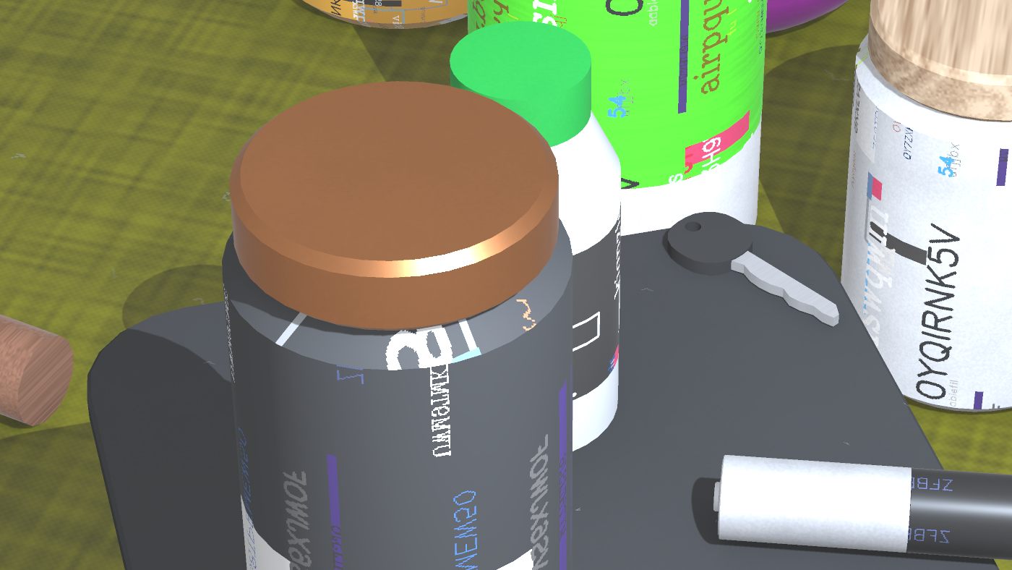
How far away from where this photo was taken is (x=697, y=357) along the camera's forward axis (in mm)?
742

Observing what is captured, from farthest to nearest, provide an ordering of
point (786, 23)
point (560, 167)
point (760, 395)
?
1. point (786, 23)
2. point (760, 395)
3. point (560, 167)

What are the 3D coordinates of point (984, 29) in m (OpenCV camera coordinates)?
(0.128, -0.068, 0.851)

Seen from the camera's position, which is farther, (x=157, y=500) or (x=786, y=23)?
(x=786, y=23)

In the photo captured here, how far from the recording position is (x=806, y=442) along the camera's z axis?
28.26 inches

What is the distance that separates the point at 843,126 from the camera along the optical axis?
1017 mm

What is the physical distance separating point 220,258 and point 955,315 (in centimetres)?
22.9

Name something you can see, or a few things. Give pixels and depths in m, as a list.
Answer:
- key [734, 252]: 0.768 m
- jar [400, 335]: 0.545 m

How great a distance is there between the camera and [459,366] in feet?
1.794

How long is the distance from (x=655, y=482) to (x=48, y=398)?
25.6 centimetres

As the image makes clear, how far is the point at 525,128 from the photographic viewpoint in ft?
1.857

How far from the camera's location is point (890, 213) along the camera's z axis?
0.871 m

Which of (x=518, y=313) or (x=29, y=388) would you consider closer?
(x=518, y=313)

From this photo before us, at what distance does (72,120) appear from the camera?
1.025 metres

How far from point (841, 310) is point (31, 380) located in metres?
0.254

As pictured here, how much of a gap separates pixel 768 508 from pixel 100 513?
0.848 ft

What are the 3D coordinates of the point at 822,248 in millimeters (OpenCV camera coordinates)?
(96, -11, 967)

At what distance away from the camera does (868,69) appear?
0.867 m
